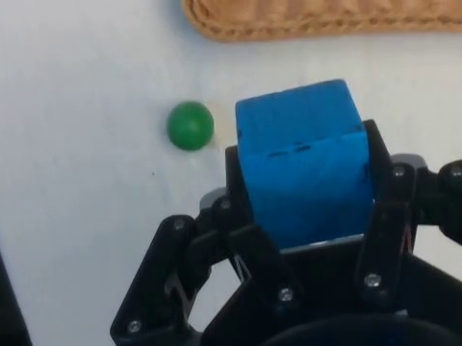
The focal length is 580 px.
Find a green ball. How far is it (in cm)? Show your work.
Position in the image: (191, 120)
Opposite edges: (190, 102), (190, 150)
Apparent size = 150 - 102 = 48 px
Physical size ≈ 4.2 cm
Distance from the camera = focal length × physical size / apparent size = 580 × 4.2 / 48 = 50.8 cm
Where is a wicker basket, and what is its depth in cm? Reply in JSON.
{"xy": [225, 19], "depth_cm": 45.4}
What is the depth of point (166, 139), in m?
0.558
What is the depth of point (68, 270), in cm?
63.8
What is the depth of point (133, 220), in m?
0.603
